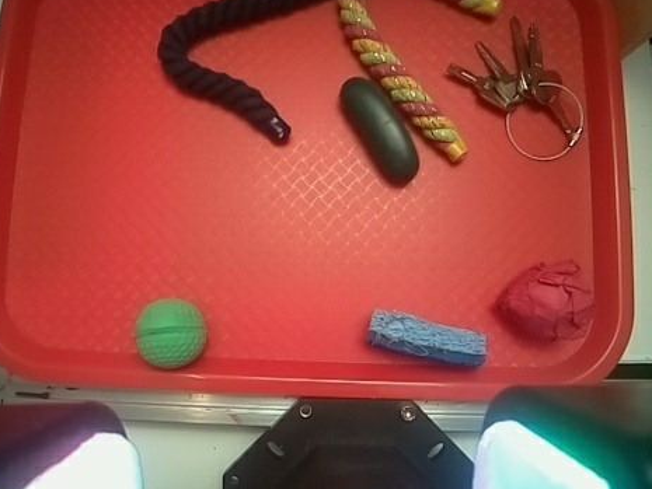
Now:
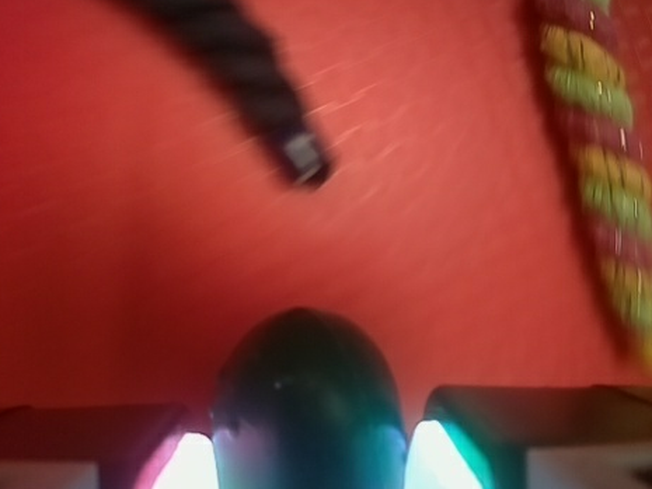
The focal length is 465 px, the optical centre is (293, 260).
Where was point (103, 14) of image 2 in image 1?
[198, 104]
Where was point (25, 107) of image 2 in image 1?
[181, 142]
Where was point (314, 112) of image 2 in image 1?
[279, 110]
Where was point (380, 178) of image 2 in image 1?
[314, 125]
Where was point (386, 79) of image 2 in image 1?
[303, 90]
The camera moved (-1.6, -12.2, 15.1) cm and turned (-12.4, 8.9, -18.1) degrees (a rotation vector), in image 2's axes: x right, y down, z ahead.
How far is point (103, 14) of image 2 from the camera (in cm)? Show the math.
Match in image 1: (198, 104)
Lens distortion: too large to triangulate
Depth: about 9.9 cm
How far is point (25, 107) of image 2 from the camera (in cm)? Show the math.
Match in image 1: (181, 142)
Lens distortion: too large to triangulate
Depth: about 10.0 cm
